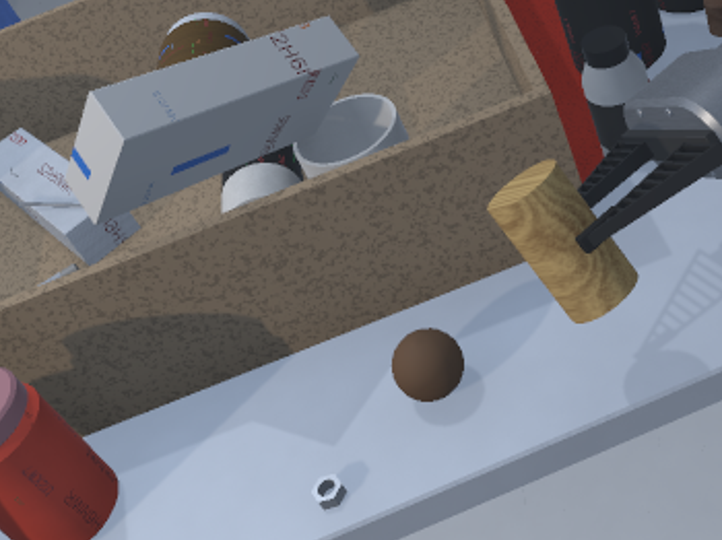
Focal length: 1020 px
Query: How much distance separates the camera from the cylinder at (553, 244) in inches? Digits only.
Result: 20.0
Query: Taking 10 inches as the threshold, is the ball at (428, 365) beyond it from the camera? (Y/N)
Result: Y
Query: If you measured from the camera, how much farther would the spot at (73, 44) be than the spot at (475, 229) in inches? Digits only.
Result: 12.3
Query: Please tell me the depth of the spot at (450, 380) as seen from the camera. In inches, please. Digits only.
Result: 23.5
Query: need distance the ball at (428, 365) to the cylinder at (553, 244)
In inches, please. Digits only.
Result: 4.8
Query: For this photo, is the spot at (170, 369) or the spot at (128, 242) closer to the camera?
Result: spot at (170, 369)
